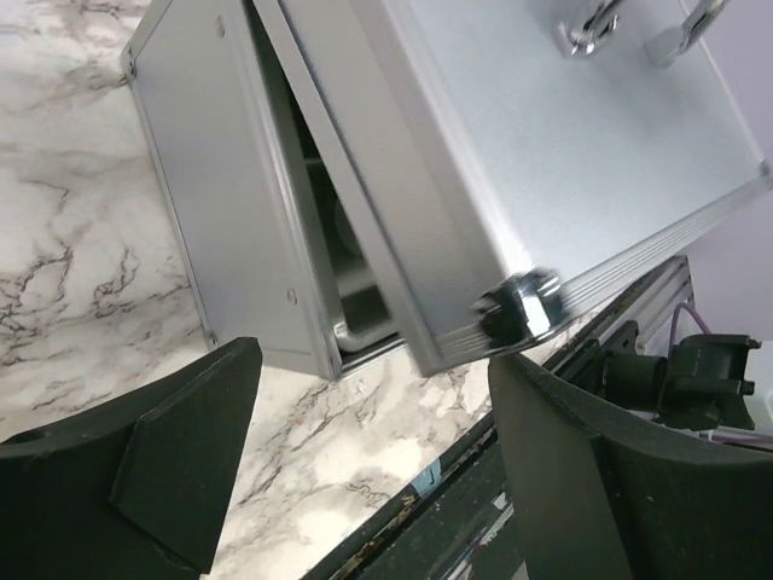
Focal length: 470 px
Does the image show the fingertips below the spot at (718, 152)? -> Yes.
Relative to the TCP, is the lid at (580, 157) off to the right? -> yes
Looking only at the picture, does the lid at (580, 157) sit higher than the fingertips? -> Yes.
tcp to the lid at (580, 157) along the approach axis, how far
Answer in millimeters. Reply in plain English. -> Only counting the approach direction, the lid at (580, 157) is forward of the fingertip plane by 40 mm.
